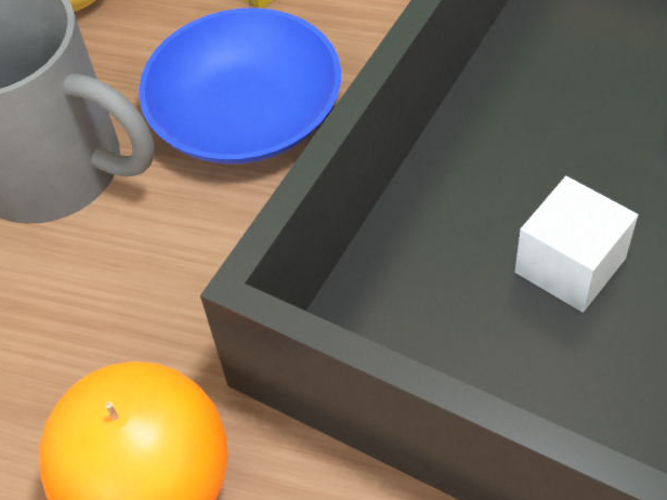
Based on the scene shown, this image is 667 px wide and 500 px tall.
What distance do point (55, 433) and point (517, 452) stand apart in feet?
0.55

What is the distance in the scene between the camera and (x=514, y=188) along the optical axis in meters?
0.53

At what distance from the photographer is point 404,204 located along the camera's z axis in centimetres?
52.7

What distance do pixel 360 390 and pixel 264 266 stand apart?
6.3 centimetres

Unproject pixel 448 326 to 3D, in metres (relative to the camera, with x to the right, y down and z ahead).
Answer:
(0.051, 0.034, 0.487)

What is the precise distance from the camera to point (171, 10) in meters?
0.62

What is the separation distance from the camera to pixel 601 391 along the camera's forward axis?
0.47 metres

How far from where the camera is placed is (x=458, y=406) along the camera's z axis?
1.267 ft

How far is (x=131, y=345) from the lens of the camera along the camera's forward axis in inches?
19.50

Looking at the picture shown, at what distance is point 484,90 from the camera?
0.56 m

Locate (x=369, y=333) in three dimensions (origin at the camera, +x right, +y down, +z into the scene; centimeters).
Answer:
(1.6, 3.7, 48.8)

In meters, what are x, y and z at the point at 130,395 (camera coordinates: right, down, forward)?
(-0.075, 0.054, 0.406)

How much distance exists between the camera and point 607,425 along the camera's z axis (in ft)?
1.50

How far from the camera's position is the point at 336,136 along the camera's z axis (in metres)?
0.46
